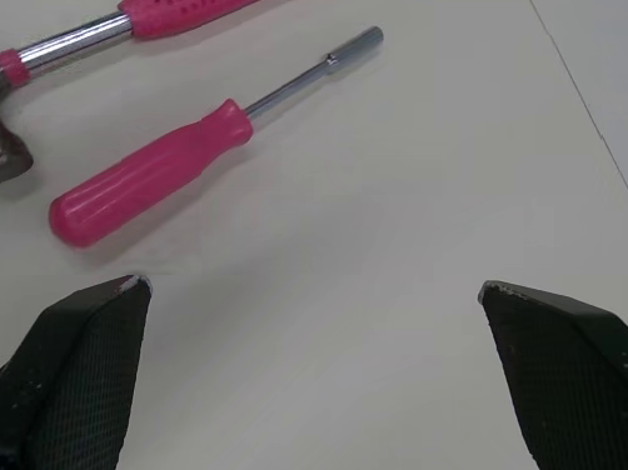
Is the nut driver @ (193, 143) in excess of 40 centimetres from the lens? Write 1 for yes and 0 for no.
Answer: 0
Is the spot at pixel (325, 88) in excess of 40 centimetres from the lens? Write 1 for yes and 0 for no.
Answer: 0
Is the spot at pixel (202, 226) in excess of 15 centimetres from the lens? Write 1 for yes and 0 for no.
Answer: 1
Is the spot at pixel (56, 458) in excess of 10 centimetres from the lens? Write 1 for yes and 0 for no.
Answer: 0
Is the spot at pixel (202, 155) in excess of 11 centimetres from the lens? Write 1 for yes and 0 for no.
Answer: 1
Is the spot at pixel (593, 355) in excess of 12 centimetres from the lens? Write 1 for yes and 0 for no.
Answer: 0
